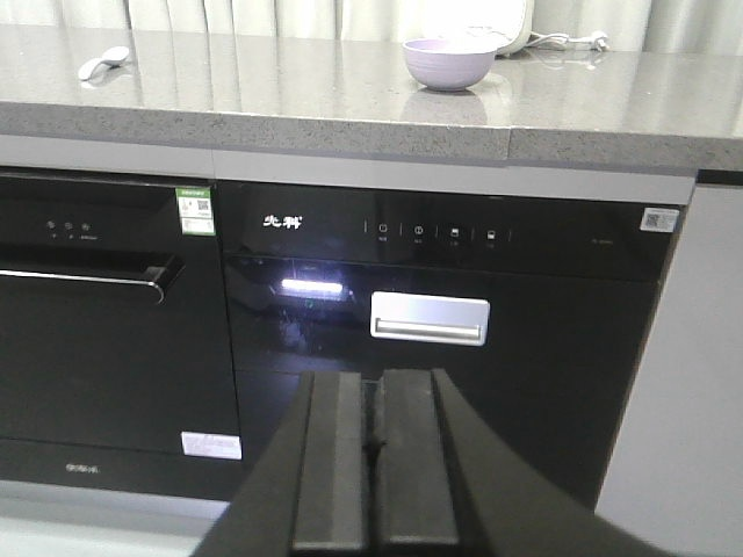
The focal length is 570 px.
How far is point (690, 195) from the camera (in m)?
0.705
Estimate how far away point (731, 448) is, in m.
0.879
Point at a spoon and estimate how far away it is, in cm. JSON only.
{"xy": [114, 57], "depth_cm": 90.3}
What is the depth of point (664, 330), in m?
0.793
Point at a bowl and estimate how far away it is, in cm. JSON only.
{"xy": [447, 64], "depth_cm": 77.1}
